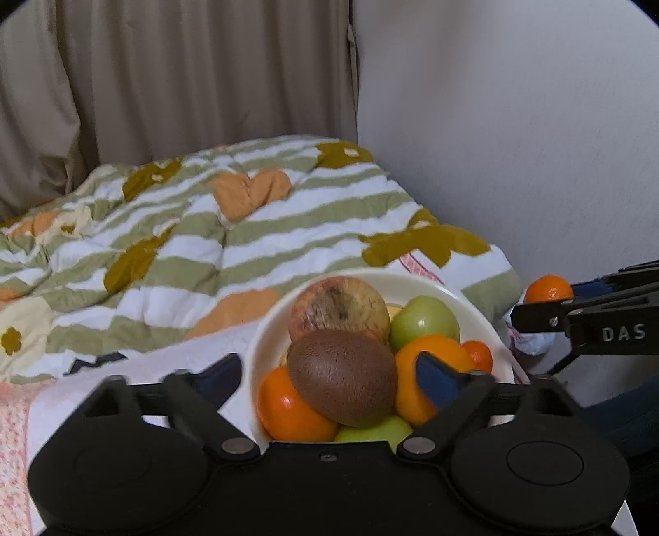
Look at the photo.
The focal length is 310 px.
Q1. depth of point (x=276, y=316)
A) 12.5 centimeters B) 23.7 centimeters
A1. B)

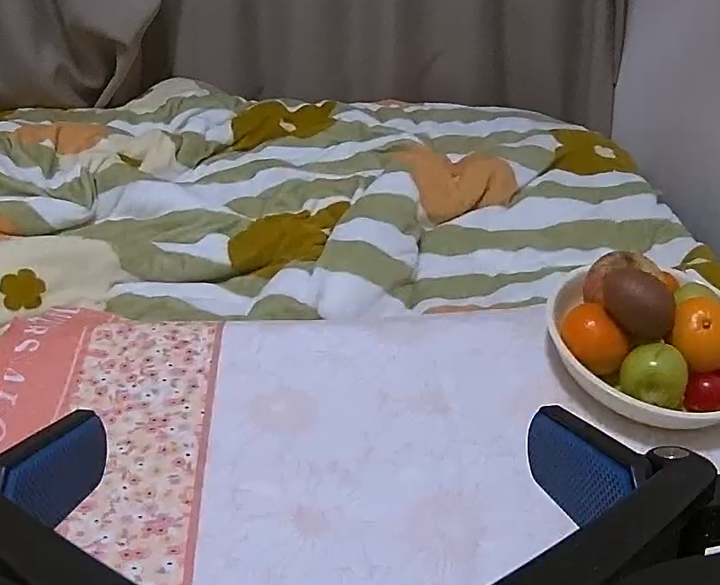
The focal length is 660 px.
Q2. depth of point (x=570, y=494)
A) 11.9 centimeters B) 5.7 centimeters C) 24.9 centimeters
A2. A)

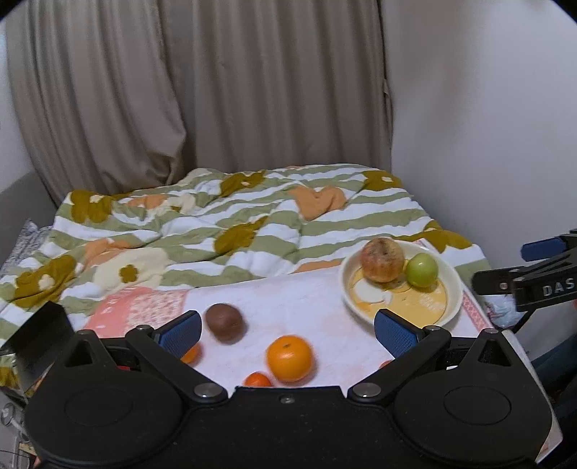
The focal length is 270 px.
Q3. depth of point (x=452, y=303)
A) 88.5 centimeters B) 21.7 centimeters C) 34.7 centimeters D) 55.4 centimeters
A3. C)

